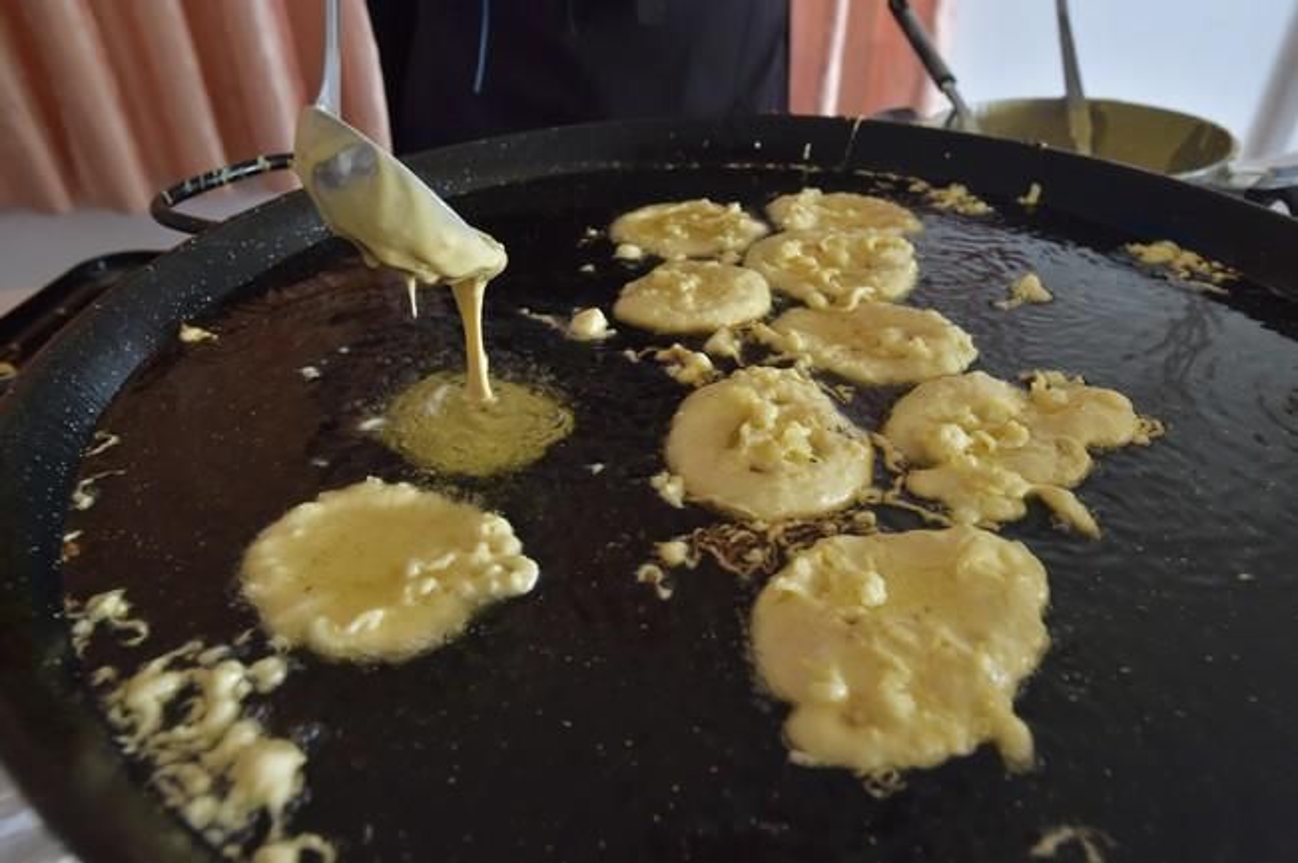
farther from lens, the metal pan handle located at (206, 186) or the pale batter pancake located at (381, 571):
The metal pan handle.
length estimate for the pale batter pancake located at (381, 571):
99 mm.
